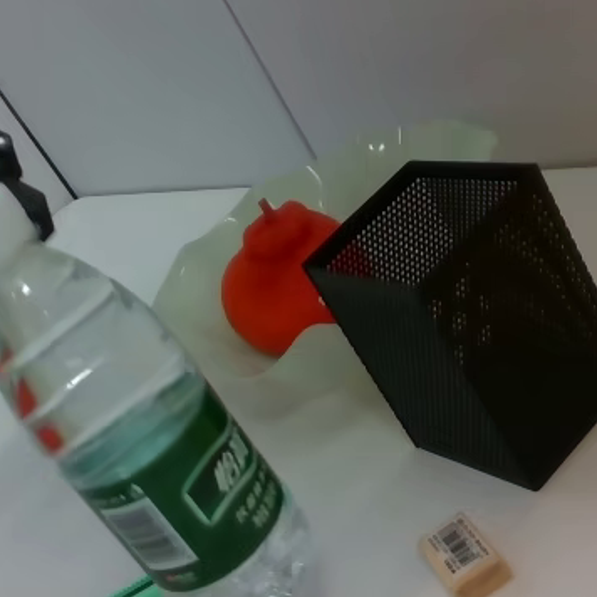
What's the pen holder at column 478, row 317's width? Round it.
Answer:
The width of the pen holder at column 478, row 317 is 10 cm.
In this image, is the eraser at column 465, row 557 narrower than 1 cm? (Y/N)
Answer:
N.
